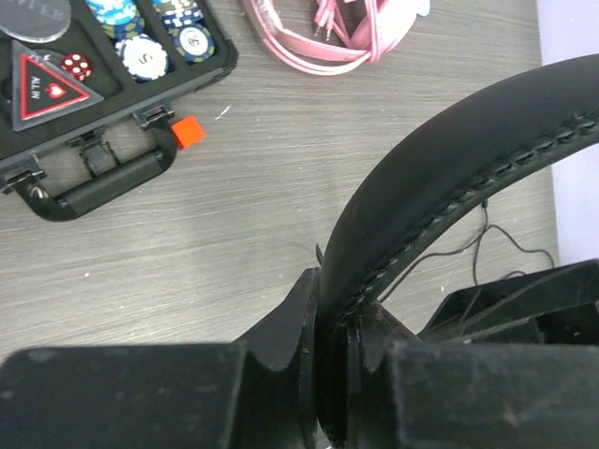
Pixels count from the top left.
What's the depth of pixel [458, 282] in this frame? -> Approximately 0.651 m
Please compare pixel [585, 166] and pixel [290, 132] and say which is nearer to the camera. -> Pixel [290, 132]
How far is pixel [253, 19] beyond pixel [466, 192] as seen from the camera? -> Approximately 0.397 m
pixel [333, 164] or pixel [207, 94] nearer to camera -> Pixel [207, 94]
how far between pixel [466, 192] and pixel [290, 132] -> Approximately 0.453 m
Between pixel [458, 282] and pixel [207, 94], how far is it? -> Approximately 0.477 m
